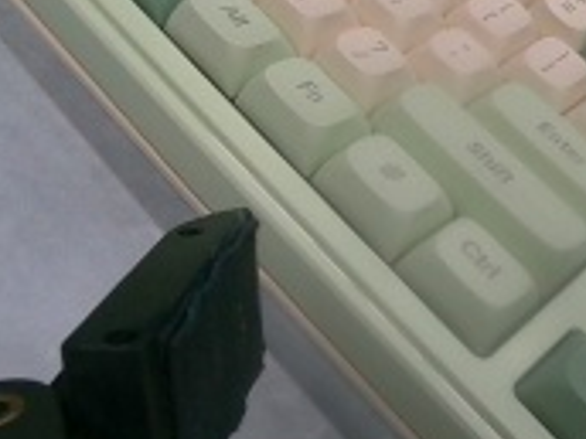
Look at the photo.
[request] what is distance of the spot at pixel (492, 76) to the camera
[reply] 16.0 centimeters
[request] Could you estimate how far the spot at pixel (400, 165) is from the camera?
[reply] 14.0 centimeters
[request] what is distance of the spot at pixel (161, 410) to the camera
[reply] 7.3 centimeters
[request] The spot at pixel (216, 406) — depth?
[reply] 8.5 centimeters
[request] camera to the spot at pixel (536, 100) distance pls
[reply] 15.5 centimeters
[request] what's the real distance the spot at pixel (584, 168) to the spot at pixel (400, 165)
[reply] 4.0 centimeters
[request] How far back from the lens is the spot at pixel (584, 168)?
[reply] 14.6 centimeters
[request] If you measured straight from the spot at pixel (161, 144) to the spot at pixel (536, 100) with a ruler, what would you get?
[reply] 7.9 centimeters
